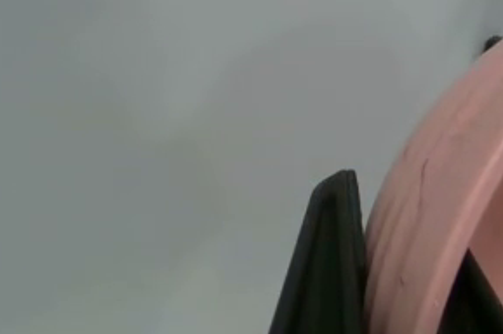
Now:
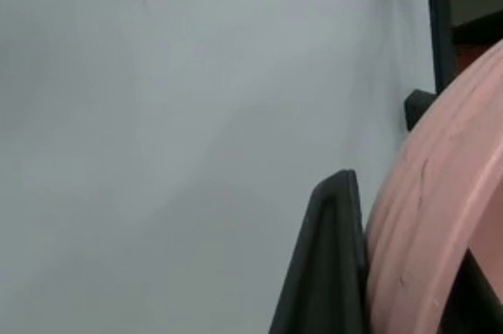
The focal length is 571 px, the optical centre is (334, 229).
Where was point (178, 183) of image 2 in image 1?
[337, 13]
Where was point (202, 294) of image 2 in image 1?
[317, 107]
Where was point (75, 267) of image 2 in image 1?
[262, 36]
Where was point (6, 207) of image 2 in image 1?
out of view
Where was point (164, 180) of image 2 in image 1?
[330, 5]
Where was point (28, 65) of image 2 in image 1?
out of view
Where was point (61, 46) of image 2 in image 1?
out of view
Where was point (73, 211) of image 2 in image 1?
out of view
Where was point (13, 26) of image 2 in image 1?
out of view
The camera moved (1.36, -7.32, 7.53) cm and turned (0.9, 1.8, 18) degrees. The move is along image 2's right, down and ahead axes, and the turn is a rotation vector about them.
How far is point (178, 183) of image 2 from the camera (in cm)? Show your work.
In image 1: (337, 13)
Lens distortion: small
Corrected for the turn = (337, 13) rotated by (-0.9, -1.8, -18) degrees = (254, 35)
Parallax in y = 35 - 183 = -148 px
Pixels from centre = 35 - 229 = -194 px
Depth = (focal length × move down - pixels from centre × move ahead) / parallax = (571 × (-7.32) - (-194) × 7.53) / (-148) = (-4179.72 - (-1460.82)) / (-148) = -2718.9 / (-148) = 18.4 cm
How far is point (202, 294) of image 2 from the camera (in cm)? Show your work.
In image 1: (317, 107)
Lens distortion: small
Corrected for the turn = (317, 107) rotated by (-0.9, -1.8, -18) degrees = (264, 130)
Parallax in y = 130 - 294 = -164 px
Pixels from centre = 130 - 229 = -99 px
Depth = (focal length × move down - pixels from centre × move ahead) / parallax = (571 × (-7.32) - (-99) × 7.53) / (-164) = (-4179.72 - (-745.47)) / (-164) = -3434.25 / (-164) = 20.9 cm
